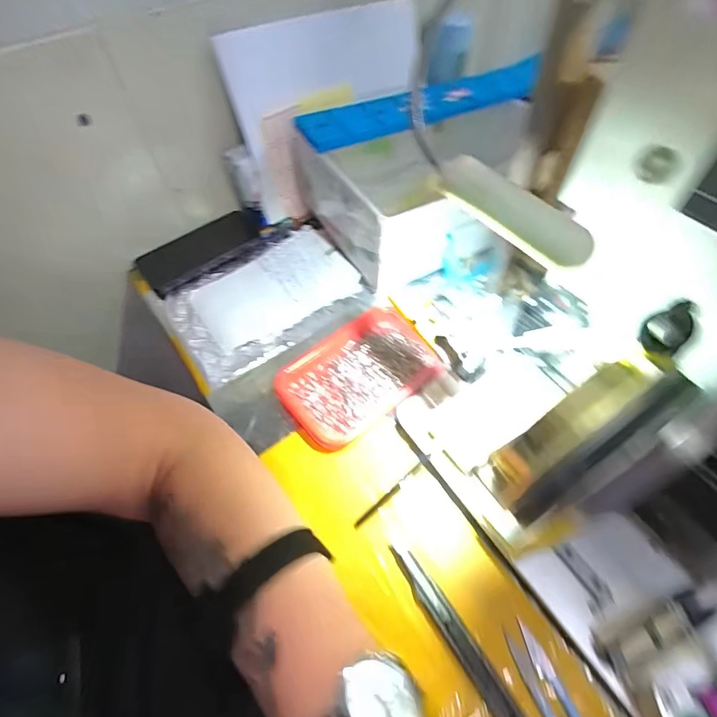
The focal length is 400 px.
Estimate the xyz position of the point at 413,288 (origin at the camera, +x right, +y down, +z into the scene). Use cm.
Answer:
(6.9, -8.8, 50.3)

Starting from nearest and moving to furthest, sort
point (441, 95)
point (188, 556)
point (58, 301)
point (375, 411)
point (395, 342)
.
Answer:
point (188, 556) < point (375, 411) < point (395, 342) < point (441, 95) < point (58, 301)

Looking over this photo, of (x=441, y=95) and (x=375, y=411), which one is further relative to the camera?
(x=441, y=95)

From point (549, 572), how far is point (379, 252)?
0.35 metres

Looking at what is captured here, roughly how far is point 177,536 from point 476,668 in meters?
0.23

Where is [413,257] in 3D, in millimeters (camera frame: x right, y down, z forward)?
(63, -117, 461)

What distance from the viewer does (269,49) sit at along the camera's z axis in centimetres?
49.5

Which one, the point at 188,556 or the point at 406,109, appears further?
the point at 406,109

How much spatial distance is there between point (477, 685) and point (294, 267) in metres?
0.46

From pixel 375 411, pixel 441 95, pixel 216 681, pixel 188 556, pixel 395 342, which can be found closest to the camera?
pixel 188 556

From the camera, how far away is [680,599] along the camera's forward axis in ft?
0.96

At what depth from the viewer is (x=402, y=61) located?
0.63 meters

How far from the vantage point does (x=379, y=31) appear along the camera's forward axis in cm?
55.0

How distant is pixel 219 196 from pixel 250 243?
10.47 inches

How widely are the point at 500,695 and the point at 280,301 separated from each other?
426mm

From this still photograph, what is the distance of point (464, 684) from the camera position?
0.28m

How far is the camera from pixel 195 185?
2.371ft

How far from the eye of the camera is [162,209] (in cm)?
74.6

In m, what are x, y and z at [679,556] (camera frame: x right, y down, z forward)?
(0.245, 0.151, 0.305)

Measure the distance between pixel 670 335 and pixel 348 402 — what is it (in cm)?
26.9

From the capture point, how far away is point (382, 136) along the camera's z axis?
18.89 inches

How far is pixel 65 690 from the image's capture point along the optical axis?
232 millimetres

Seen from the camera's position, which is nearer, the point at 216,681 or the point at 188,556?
the point at 188,556
